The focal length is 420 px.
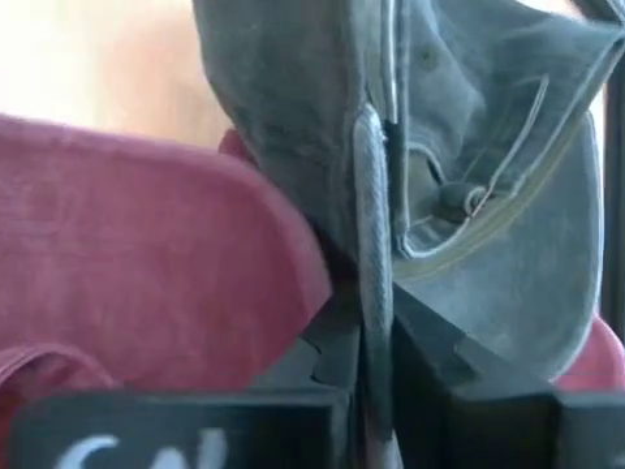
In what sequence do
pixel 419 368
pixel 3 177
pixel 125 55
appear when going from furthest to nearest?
pixel 125 55 > pixel 3 177 > pixel 419 368

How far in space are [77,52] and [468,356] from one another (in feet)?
0.512

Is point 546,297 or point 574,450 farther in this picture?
point 546,297

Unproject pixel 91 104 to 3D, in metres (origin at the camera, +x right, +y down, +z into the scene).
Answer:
(-0.077, -0.045, 0.147)

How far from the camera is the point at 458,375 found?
59 millimetres

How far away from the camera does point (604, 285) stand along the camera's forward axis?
324mm

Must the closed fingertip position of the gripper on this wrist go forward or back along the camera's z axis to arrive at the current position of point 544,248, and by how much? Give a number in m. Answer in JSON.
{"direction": "forward", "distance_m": 0.065}

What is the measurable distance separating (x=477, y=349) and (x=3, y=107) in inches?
5.92

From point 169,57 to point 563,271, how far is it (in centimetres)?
18.2

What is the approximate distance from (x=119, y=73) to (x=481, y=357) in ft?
0.499

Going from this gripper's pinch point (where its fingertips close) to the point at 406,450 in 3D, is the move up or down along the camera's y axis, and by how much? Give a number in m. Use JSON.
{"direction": "down", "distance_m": 0.019}

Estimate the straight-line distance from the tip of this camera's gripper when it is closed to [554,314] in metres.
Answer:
0.106

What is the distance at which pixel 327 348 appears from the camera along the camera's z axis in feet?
0.223

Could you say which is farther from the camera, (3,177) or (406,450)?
(3,177)

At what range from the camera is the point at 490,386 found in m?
0.056

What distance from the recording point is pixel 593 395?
0.112 ft

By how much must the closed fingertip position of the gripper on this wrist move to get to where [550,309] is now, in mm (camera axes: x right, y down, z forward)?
(85, 12, 61)

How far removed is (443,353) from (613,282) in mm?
336

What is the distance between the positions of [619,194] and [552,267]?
0.790 feet

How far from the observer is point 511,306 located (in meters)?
0.169

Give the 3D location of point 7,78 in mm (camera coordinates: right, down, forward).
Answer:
(-96, -49, 133)

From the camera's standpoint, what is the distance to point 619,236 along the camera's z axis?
33.2 cm

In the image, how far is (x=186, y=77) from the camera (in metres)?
0.168

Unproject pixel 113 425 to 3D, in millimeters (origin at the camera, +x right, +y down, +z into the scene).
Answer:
(-17, 17, 36)

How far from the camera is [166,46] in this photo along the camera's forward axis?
164 millimetres

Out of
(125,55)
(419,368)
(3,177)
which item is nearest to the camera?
(419,368)

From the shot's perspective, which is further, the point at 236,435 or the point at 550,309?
the point at 550,309
